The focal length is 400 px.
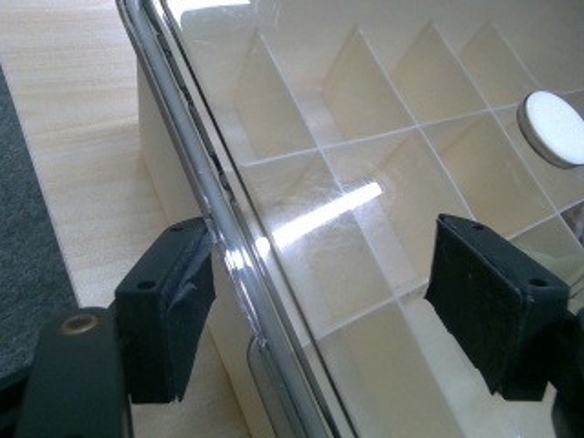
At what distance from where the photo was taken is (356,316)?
0.134m

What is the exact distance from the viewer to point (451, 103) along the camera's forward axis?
0.745 feet

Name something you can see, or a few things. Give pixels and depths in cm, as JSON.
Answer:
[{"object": "round white disc", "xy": [557, 128], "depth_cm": 16.0}, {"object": "box", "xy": [373, 137], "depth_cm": 17.2}]

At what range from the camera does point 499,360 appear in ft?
0.241

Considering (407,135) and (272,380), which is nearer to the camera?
(272,380)

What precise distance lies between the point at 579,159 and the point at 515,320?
0.398 feet

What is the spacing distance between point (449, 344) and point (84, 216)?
0.181 metres

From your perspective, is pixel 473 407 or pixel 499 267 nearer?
pixel 499 267

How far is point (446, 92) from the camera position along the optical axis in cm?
22.9

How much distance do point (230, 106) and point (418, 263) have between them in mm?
128

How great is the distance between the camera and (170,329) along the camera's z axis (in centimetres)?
6.9

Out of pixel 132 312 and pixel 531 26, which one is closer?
pixel 132 312

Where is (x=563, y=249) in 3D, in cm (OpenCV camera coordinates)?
(13.5, 1.5, 19.9)

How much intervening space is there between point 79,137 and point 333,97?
0.437 feet

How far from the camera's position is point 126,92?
0.633 ft

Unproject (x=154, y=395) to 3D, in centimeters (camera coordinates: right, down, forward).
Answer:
(-2.4, 3.1, 6.9)

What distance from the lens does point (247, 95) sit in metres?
0.192

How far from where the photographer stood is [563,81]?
0.276m
